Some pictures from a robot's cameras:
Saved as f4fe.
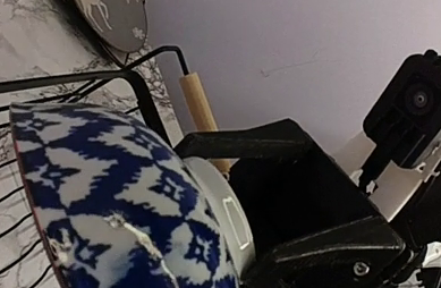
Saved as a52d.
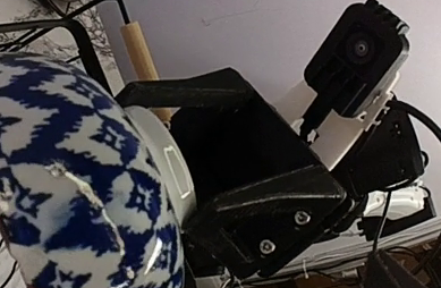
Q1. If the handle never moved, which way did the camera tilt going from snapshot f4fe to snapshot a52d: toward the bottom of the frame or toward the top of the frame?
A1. Toward the bottom of the frame

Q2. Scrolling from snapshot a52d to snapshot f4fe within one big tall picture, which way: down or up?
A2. Up

